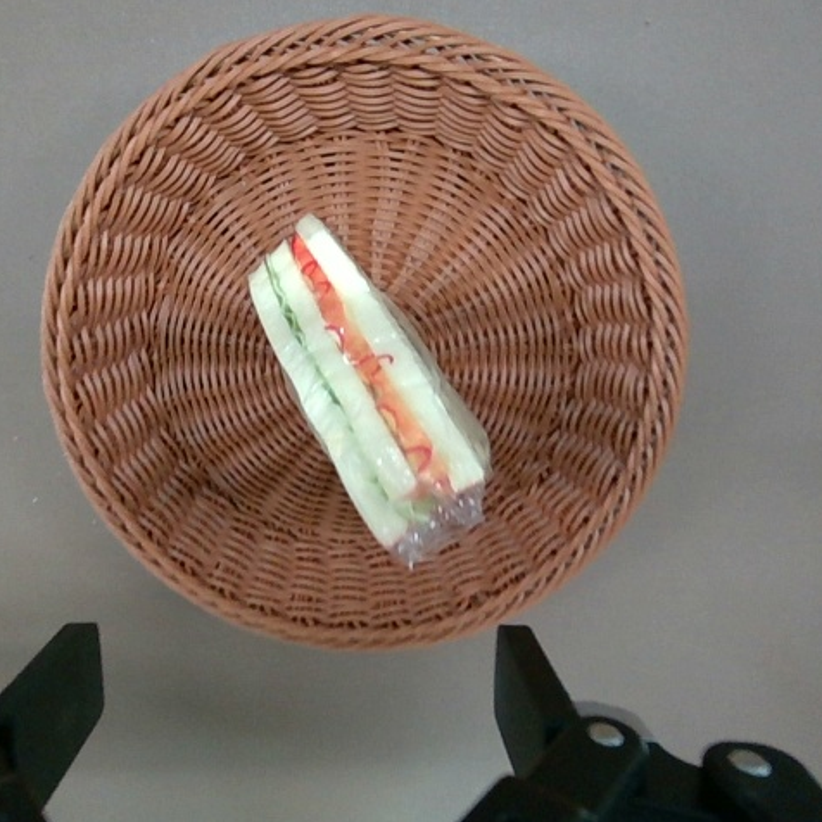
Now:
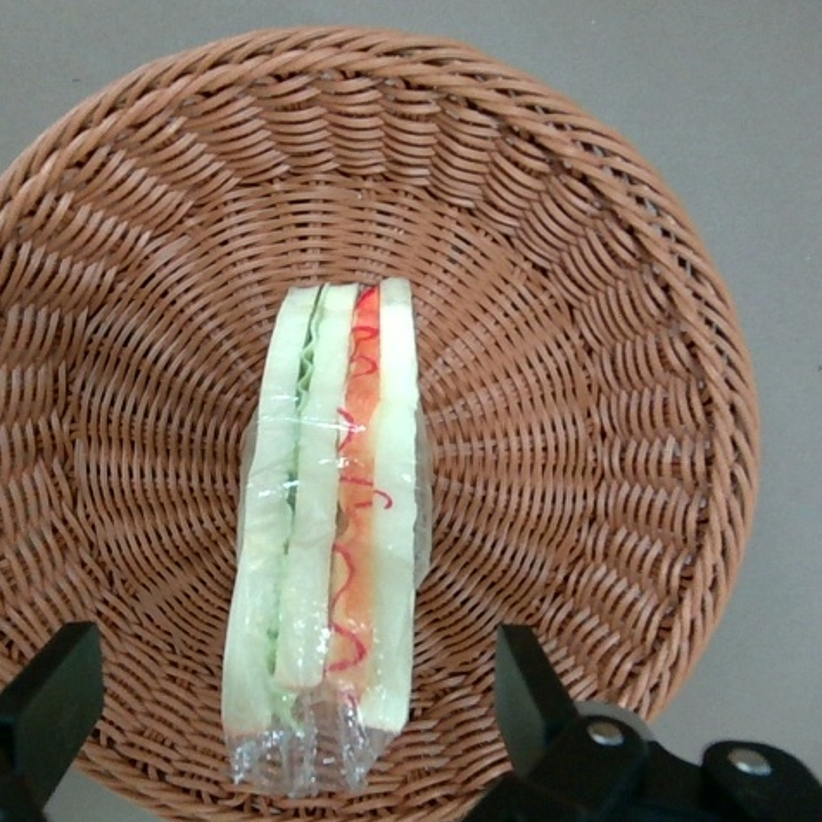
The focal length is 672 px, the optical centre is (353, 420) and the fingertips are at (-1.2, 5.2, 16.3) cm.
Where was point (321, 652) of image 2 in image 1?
[406, 468]
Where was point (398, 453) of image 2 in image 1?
[375, 323]
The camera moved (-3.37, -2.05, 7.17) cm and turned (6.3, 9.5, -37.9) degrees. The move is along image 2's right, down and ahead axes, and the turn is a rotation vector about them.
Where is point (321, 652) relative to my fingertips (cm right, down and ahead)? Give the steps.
Match in image 1: (406, 468)
Lens distortion: small
With the camera's turn undone = (406, 468) rotated by (-6.3, -9.5, 37.9) degrees = (237, 525)
Disparity in y = 525 - 652 = -127 px
Pixels from centre = 525 - 420 = 105 px
Depth = (focal length · move down - pixels from centre · move ahead) / disparity = (672 · (-2.05) - 105 · 7.17) / (-127) = (-1377.6 - 752.85) / (-127) = -2130.45 / (-127) = 16.8 cm
Right of the camera = (x - centre x) · depth / focal length = (321 - 353) · 16.8 / 672 = -0.8 cm
Down from the camera = (y - centre y) · depth / focal length = (652 - 420) · 16.8 / 672 = 5.8 cm
Offset = (right, down, depth) - fingertips = (-0.8, 5.8, 16.8) - (-1.2, 5.2, 16.3) = (0.4, 0.6, 0.5) cm
Between the fingers? yes
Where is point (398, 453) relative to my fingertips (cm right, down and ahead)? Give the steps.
Match in image 1: (375, 323)
Lens distortion: small
With the camera's turn undone = (375, 323) rotated by (-6.3, -9.5, 37.9) degrees = (303, 391)
Disparity in x = 303 - 398 = -95 px
Pixels from centre = 303 - 353 = -50 px
Depth = (focal length · move right - pixels from centre · move ahead) / disparity = (672 · (-3.37) - (-50) · 7.17) / (-95) = (-2264.64 - (-358.5)) / (-95) = -1906.14 / (-95) = 20.1 cm
Right of the camera = (x - centre x) · depth / focal length = (398 - 353) · 20.1 / 672 = 1.3 cm
Down from the camera = (y - centre y) · depth / focal length = (453 - 420) · 20.1 / 672 = 1.0 cm
Offset = (right, down, depth) - fingertips = (1.3, 1.0, 20.1) - (-1.2, 5.2, 16.3) = (2.5, -4.2, 3.8) cm
Between the fingers? no
